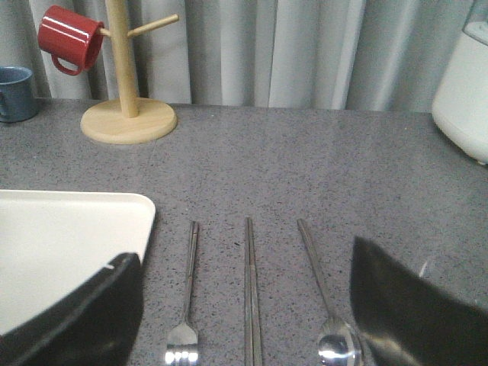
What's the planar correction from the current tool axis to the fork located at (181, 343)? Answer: left 5.1 centimetres, then down 15.8 centimetres
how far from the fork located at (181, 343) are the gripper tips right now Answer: 21.3 centimetres
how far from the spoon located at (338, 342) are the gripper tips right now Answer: 23.9 centimetres
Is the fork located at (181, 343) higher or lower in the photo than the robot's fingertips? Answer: lower
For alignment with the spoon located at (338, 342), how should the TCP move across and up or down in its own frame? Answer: right 7.6 centimetres, then down 17.1 centimetres
